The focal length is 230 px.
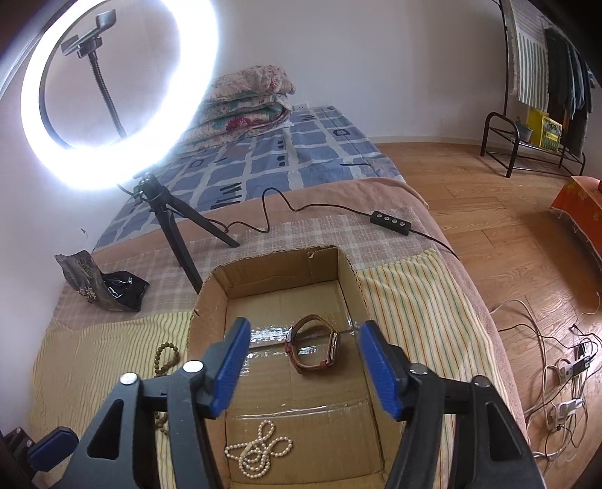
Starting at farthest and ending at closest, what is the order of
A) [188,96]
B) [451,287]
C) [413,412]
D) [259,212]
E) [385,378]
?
[259,212] → [451,287] → [188,96] → [385,378] → [413,412]

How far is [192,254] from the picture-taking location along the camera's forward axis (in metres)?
0.403

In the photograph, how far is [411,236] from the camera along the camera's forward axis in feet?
1.119

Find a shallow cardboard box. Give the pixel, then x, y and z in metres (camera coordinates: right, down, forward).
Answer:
[211, 296], at (-0.112, 0.044, 0.267)

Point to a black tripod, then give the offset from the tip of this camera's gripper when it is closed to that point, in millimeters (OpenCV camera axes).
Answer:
(169, 225), offset (-175, -83, 135)

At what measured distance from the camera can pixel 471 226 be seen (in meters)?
0.780

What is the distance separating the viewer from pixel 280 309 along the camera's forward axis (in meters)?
0.287

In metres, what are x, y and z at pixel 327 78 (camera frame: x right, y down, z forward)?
(0.151, -1.130, 1.095)

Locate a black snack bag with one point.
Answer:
(101, 285)

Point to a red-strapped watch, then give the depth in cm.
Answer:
[314,344], 24.8 cm

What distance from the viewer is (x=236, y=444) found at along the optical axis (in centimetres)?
17.6

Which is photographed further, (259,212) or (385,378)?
(259,212)

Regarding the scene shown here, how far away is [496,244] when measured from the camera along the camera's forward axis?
69.3 cm

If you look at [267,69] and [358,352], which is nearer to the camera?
[358,352]

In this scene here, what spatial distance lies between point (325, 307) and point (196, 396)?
22.7 cm

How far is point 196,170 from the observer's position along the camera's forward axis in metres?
0.749

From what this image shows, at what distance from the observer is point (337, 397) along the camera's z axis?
20.5 cm

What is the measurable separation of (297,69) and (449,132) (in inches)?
47.33

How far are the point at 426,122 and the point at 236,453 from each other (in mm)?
1905

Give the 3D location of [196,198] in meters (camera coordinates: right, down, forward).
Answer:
(-0.301, -0.177, 0.589)

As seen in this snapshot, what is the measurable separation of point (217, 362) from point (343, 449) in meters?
0.179

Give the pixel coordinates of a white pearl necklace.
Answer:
(258, 453)
